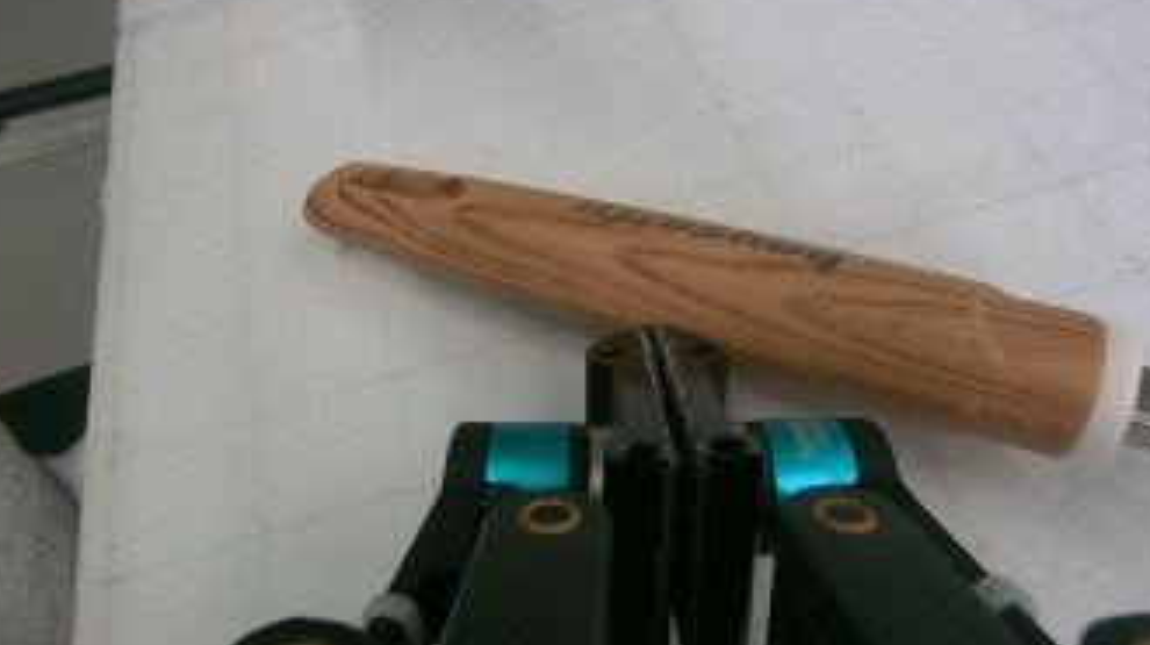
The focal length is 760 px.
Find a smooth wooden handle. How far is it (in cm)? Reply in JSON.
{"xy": [980, 360], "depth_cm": 9.1}
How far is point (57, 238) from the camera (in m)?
0.935
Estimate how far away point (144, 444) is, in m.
0.120
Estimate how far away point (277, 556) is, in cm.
10.8
